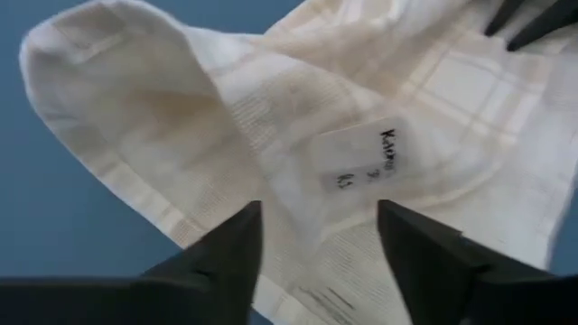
Right now, the cloth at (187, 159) is 93 mm from the gripper tips.
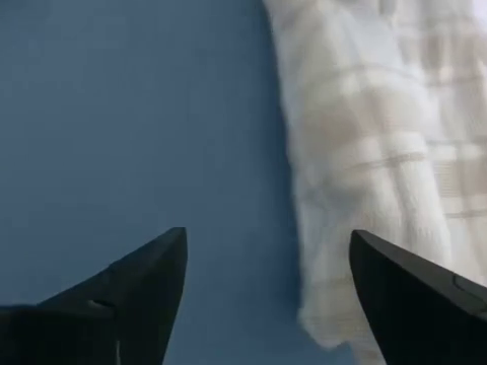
Right now, the cloth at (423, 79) is 151 mm from the gripper tips.
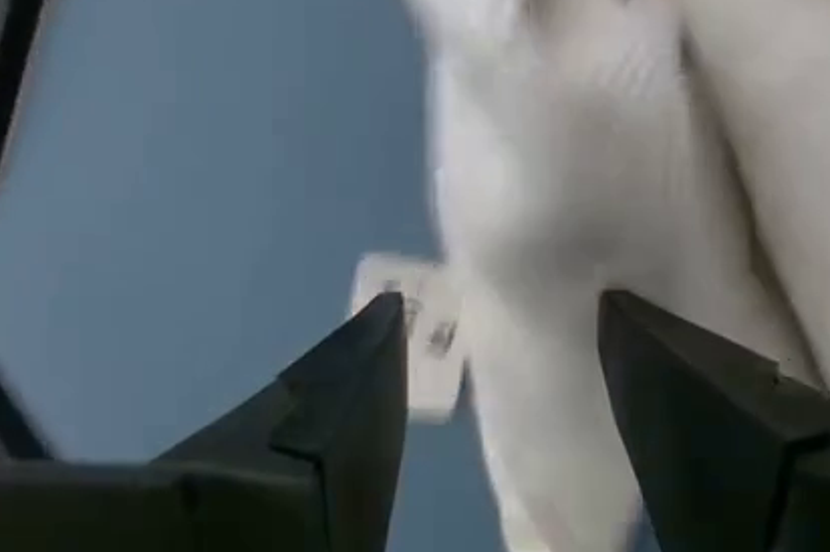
Right now, the small tag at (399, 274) is 112 mm from the gripper tips.
